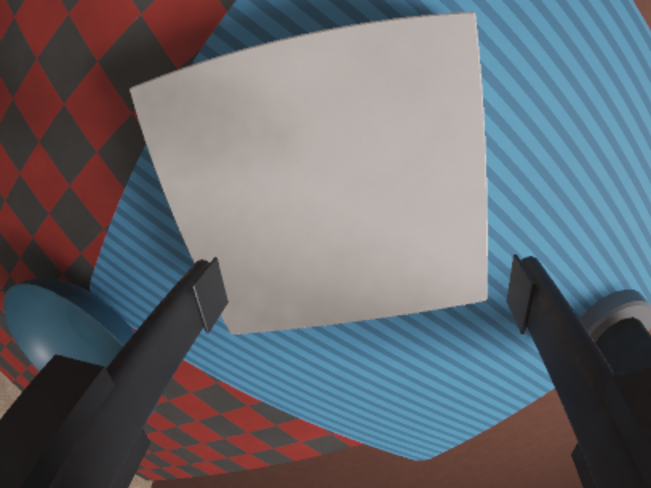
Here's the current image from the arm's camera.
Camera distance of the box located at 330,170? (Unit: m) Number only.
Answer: 0.171
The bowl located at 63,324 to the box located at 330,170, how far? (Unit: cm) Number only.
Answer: 34.5
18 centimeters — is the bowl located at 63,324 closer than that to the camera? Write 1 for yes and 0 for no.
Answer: 0
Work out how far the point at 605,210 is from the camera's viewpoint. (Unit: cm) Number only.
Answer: 21.7
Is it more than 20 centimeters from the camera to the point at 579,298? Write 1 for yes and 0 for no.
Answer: 1
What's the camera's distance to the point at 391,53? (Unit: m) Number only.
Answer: 0.140
